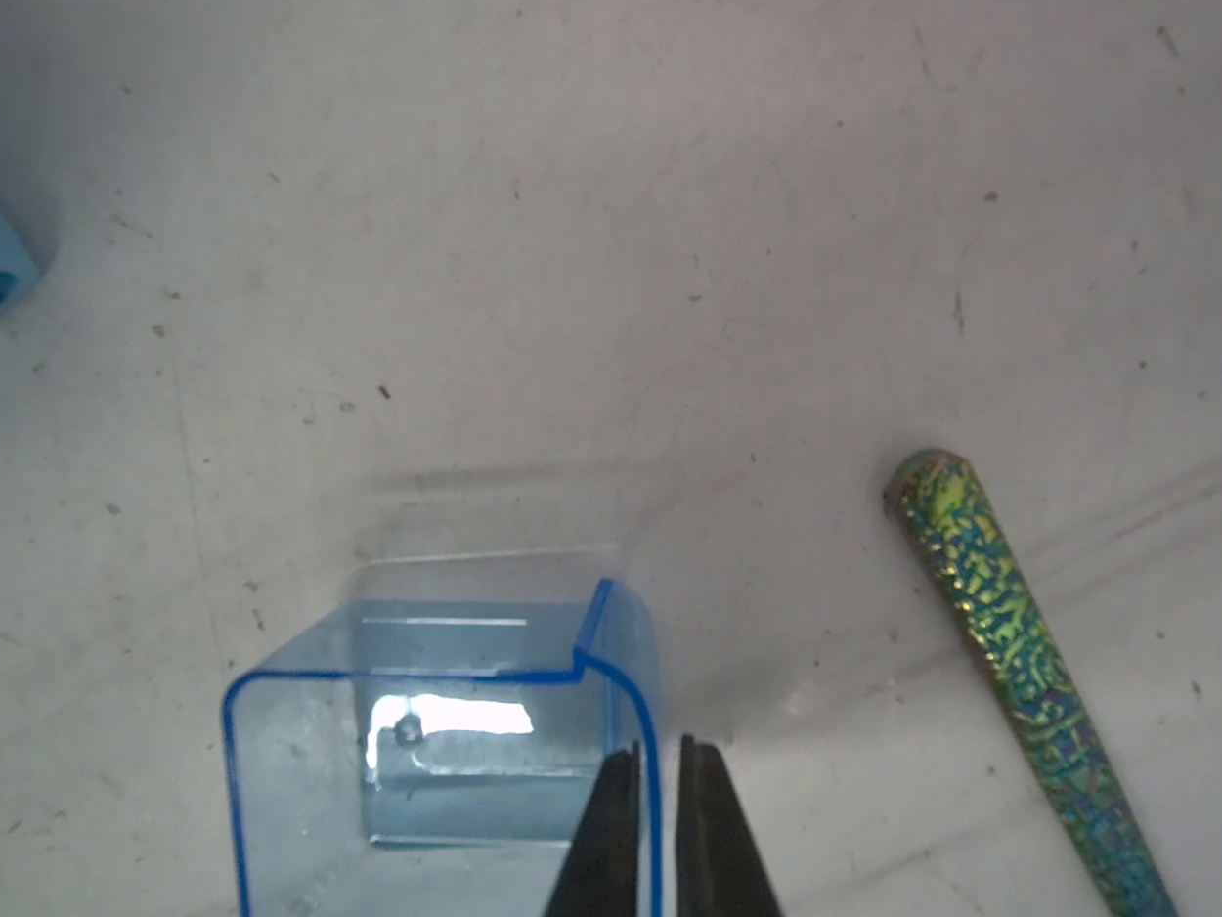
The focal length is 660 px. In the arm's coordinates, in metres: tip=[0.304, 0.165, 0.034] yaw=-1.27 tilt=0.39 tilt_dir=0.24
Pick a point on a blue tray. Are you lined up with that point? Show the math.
Blue tray: at (442, 736)
Where the gripper would land: (663, 708)
Offset right in the picture ≈ -0.039 m
Offset up in the picture ≈ -0.004 m
Picture right, in the arm's axes = (cos(yaw), sin(yaw)) = (cos(-1.27), sin(-1.27)) = (0.296, -0.955)
Picture up, in the arm's axes = (-sin(yaw), cos(yaw)) = (0.955, 0.296)
Move = offset right × picture right + offset up × picture up = -0.039 × (0.296, -0.955) + (-0.004) × (0.955, 0.296) = (-0.015, 0.036) m
Target = tip + move = (0.304, 0.165) + (-0.015, 0.036) = (0.289, 0.201) m
Length of the move = √((-0.015)² + 0.036²) = 0.039 m
Lined up (within 0.02 m)? 0.039 ≥ 0.02, so no
